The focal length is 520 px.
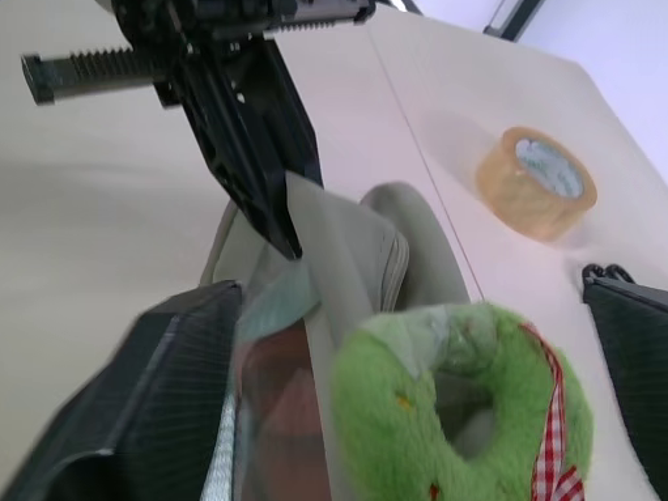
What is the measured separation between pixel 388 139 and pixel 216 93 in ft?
1.028

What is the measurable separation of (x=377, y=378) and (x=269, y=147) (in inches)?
3.89

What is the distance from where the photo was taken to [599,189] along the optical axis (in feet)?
1.826

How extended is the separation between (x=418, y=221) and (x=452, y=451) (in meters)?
0.083

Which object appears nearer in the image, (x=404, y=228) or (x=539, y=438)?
(x=539, y=438)

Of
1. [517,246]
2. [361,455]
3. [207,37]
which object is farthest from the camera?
[517,246]

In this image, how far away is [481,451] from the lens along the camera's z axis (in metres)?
0.110

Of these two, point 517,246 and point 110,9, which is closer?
point 110,9

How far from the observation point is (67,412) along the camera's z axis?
0.207 ft

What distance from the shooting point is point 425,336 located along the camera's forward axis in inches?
4.35

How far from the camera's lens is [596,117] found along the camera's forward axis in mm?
689

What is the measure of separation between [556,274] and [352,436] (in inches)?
15.54

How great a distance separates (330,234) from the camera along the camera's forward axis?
5.86 inches

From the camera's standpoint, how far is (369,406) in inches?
3.83

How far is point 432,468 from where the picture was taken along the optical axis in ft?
0.316

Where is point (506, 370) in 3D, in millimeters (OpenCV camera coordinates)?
(40, 28, 118)

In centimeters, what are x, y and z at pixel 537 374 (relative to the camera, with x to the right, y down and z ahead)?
(4.7, 2.9, 11.6)

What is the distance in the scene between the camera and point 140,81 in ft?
0.585

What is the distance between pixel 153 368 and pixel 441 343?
65 mm

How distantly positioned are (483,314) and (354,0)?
13.4 cm

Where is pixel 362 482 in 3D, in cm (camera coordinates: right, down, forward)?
(0.5, 4.4, 9.6)

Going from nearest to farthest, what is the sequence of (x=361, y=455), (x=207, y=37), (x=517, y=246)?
(x=361, y=455)
(x=207, y=37)
(x=517, y=246)
